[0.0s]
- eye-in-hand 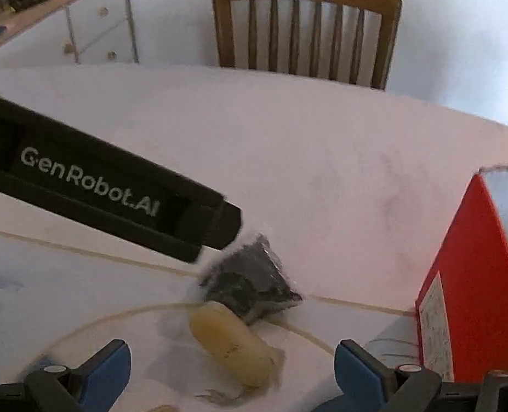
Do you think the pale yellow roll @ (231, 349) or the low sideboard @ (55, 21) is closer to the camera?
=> The pale yellow roll.
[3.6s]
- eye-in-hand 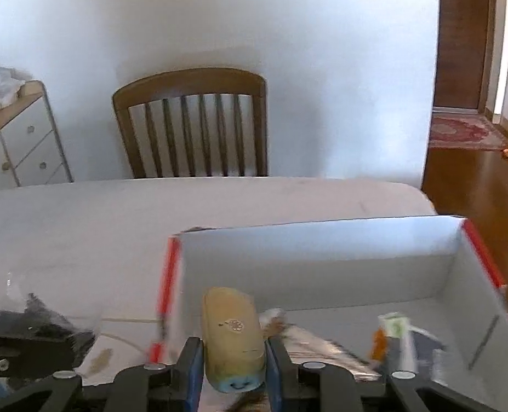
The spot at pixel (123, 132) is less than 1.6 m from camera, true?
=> Yes.
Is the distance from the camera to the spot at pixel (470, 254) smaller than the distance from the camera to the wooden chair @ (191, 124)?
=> Yes.
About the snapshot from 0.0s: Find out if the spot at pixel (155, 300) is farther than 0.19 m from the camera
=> Yes.
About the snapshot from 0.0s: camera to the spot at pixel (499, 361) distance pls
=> About 0.128 m.
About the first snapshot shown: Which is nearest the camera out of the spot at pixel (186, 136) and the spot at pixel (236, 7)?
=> The spot at pixel (186, 136).
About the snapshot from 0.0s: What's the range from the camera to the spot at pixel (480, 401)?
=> About 0.068 m.
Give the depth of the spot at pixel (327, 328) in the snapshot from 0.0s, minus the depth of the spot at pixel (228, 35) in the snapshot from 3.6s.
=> -0.927 m.
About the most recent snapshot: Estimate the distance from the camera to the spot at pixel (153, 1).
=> About 1.101 m.
